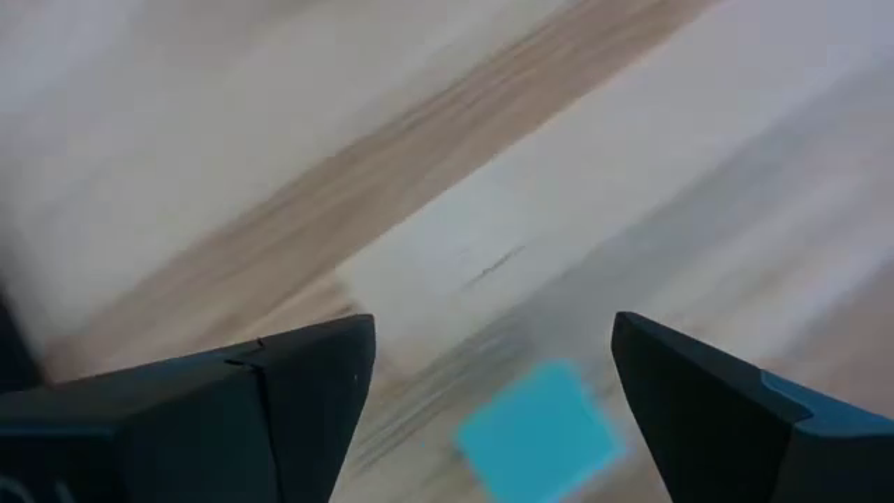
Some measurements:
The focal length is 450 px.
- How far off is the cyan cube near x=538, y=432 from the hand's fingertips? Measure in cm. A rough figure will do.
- about 5 centimeters
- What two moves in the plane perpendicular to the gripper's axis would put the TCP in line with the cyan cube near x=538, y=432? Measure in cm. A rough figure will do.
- right by 2 centimeters, down by 4 centimeters
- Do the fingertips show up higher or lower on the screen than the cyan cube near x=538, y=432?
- higher
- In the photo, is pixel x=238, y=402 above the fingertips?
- no
